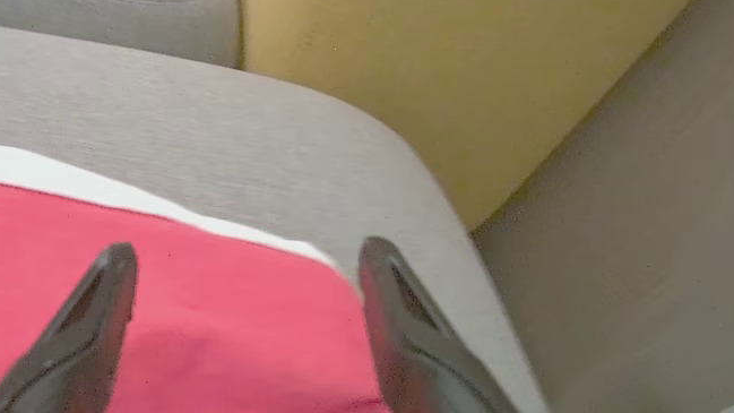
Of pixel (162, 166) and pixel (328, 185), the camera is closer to pixel (162, 166).
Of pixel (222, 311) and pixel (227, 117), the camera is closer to pixel (222, 311).
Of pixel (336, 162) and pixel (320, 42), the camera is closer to pixel (336, 162).
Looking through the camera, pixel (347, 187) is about 0.318 meters away.
